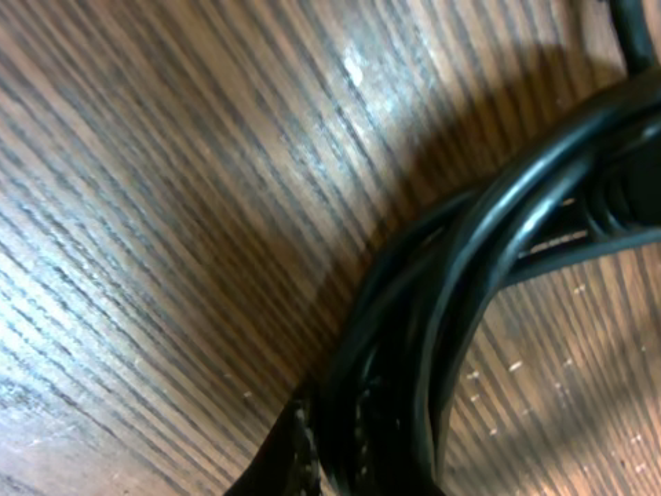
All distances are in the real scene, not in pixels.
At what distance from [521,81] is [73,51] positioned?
0.073m

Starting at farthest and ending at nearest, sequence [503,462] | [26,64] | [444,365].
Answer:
1. [503,462]
2. [444,365]
3. [26,64]

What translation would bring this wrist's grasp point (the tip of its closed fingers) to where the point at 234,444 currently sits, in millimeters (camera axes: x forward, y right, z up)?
(2, -23, -9)

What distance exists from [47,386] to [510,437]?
0.104m

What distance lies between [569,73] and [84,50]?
0.081m

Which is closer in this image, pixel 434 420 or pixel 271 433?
pixel 271 433

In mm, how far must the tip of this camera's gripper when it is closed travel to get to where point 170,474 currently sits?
39

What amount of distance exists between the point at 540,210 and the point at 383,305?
3.2 centimetres

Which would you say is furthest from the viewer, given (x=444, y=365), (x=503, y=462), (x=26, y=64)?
(x=503, y=462)

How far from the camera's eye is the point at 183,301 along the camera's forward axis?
0.083 meters

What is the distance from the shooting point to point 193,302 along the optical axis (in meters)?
0.083

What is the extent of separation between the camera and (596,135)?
72 millimetres

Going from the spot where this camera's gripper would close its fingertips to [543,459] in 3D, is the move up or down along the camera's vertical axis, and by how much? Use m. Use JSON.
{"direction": "down", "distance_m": 0.023}

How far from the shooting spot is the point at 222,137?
0.241 ft

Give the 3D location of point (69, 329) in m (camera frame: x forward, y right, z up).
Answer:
(0.081, -0.046, -0.015)

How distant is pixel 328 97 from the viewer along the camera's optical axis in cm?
7.4

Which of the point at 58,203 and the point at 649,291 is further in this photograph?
the point at 649,291

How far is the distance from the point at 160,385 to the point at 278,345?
0.079ft

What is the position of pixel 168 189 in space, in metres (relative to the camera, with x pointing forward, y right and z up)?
(0.075, -0.027, 0.010)

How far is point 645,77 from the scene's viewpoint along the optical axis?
71mm

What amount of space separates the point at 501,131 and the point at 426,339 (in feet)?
0.134

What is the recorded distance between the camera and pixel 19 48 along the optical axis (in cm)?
6.4

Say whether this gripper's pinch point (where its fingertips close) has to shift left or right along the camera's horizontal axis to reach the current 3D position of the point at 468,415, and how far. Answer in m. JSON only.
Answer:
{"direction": "right", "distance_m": 0.031}

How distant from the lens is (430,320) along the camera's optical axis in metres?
0.081

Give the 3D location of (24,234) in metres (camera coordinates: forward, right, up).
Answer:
(0.074, -0.050, 0.002)

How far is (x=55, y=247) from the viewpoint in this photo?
0.075 m
